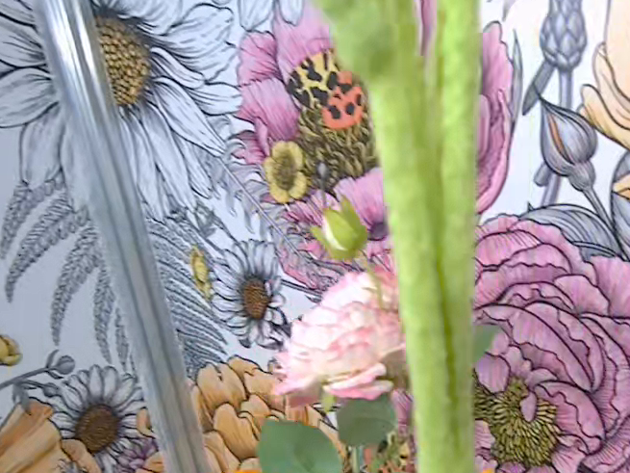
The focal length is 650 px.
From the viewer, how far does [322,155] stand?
0.681 m

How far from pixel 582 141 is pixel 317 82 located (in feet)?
0.887

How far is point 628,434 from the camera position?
52.6 cm

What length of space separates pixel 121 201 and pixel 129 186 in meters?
0.020

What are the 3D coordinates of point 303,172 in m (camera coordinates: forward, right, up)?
(0.701, -0.004, 0.057)

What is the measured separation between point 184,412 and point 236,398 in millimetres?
90

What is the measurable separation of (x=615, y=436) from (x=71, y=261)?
0.628 meters

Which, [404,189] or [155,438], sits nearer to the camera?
[404,189]

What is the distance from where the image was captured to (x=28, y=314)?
2.570 ft

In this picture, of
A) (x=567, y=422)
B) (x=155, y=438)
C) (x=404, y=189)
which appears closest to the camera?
(x=404, y=189)

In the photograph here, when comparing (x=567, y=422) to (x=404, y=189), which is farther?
(x=567, y=422)

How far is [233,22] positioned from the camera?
0.716 metres

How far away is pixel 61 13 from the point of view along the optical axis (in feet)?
2.692

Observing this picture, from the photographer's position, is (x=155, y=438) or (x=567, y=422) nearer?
(x=567, y=422)

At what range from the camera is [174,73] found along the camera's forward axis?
0.782 meters

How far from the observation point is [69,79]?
829 mm

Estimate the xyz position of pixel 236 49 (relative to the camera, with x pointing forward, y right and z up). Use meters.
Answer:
(0.721, -0.070, 0.172)

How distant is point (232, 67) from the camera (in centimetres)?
72.9

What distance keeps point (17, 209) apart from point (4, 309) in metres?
0.100

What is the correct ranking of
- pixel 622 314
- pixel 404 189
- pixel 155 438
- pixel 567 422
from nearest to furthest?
pixel 404 189, pixel 622 314, pixel 567 422, pixel 155 438

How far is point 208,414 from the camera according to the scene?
88.1cm

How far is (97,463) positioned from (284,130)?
43.8cm

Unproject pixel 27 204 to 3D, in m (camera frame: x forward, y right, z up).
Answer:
(0.794, -0.296, 0.024)
